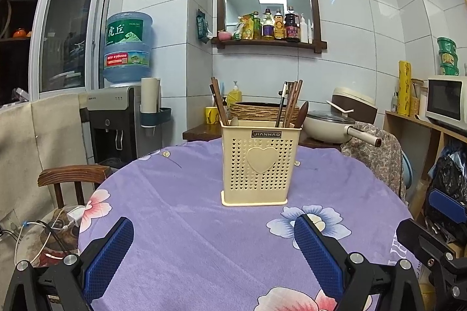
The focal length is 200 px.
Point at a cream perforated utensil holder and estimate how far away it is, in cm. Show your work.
Pixel: (259, 154)
Edge pixels: (222, 163), (294, 163)
Span in pixels = 294 - 222 = 72 px
Real span ~ 13.3 cm
Distance from the camera = focal length * real span / span in pixels = 200 * 13.3 / 72 = 36.9 cm
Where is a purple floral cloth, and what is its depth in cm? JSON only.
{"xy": [210, 279], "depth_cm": 21.5}
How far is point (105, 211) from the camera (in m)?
0.341
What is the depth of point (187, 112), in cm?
106.6
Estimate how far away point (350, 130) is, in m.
0.728
